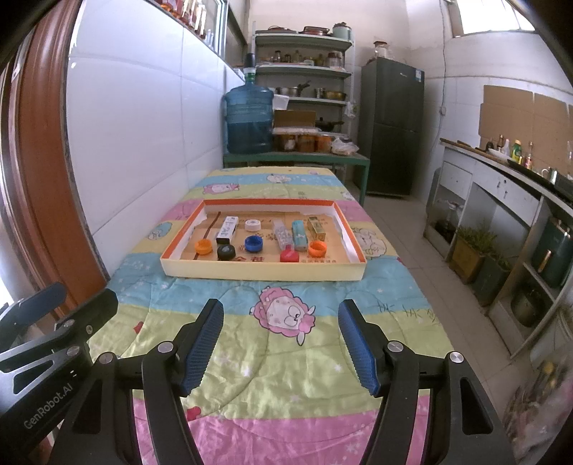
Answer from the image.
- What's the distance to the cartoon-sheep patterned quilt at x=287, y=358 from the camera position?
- 21 centimeters.
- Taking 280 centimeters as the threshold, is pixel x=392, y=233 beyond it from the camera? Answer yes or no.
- No.
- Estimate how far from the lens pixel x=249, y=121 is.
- 104 centimeters.
